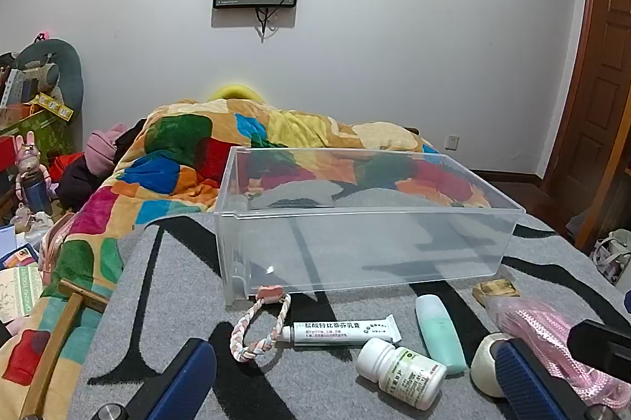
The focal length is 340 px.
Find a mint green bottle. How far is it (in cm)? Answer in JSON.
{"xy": [440, 333], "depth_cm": 22.2}
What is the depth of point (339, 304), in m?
0.26
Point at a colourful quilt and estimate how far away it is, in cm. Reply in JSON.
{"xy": [182, 135], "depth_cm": 65.0}
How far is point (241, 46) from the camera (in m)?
1.40
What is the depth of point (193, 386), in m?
0.08
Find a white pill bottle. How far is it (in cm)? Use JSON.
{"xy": [403, 372], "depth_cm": 17.6}
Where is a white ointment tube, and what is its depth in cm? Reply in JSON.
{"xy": [345, 331], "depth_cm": 21.8}
